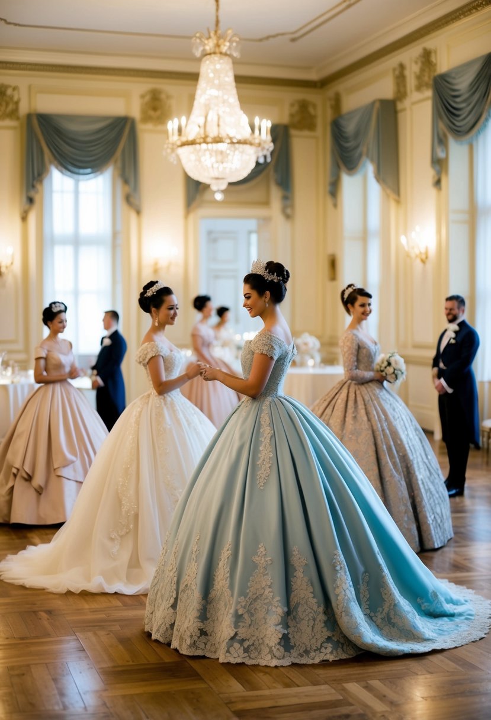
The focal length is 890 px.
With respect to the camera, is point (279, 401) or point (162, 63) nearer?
point (279, 401)

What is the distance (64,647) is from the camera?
3719 mm

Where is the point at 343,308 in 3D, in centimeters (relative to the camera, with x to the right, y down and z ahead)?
(126, -66, 1152)

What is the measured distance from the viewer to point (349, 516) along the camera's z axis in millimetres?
3660

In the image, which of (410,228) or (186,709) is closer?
(186,709)

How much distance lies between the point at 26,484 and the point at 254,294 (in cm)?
287

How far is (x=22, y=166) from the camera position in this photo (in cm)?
1085

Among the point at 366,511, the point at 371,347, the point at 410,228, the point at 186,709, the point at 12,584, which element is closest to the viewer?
the point at 186,709

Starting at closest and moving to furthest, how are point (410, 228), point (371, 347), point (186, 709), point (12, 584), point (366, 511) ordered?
point (186, 709), point (366, 511), point (12, 584), point (371, 347), point (410, 228)

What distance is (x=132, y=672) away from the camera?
3.42 meters

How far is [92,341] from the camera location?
11.4 meters

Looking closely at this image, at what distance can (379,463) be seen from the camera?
17.5 ft

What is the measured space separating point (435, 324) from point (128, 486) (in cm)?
546

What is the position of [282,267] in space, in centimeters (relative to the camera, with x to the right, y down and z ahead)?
(16, -41, 392)

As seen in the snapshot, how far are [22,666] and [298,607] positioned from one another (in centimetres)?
110

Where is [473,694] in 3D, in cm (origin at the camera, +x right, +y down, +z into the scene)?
(82, 121, 322)

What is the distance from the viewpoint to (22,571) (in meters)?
4.80

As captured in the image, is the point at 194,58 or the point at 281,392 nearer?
the point at 281,392

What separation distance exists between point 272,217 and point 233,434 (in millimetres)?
8365

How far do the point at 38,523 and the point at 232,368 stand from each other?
357cm

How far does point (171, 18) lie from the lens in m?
9.65

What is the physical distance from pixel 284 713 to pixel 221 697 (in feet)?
0.83

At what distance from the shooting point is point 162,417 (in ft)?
16.4
